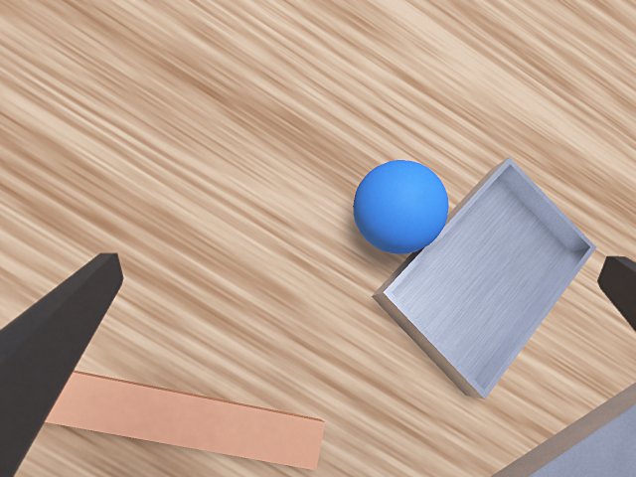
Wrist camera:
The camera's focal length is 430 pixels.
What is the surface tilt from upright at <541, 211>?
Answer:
1 degree
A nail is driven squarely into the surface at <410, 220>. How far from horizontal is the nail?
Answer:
55 degrees
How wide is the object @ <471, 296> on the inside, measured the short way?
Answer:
0.06 meters
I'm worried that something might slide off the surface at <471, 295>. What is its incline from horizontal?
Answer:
0 degrees
